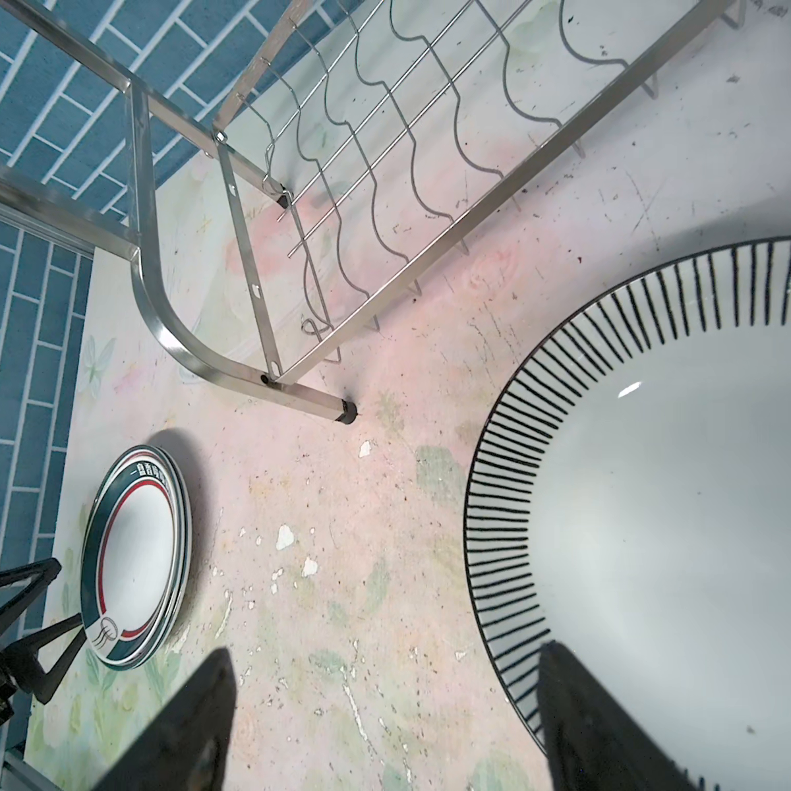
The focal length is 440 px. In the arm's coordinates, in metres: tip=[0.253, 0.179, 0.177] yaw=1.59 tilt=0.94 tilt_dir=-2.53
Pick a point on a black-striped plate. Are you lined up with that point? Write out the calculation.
Black-striped plate: at (736, 490)
Where the gripper would land if lowered vertically: (565, 602)
Offset right in the picture ≈ 0.069 m
Offset up in the picture ≈ 0.044 m
Picture right, in the arm's axes = (cos(yaw), sin(yaw)) = (cos(1.59), sin(1.59)) = (-0.019, 1.000)
Picture up, in the arm's axes = (-sin(yaw), cos(yaw)) = (-1.000, -0.019)
Move = offset right × picture right + offset up × picture up = 0.069 × (-0.019, 1.000) + 0.044 × (-1.000, -0.019) = (-0.045, 0.068) m
Goal = tip + move = (0.253, 0.179) + (-0.045, 0.068) = (0.208, 0.247) m
Length of the move = √((-0.045)² + 0.068²) = 0.082 m
Lined up (within 0.02 m)? 0.082 ≥ 0.02, so no
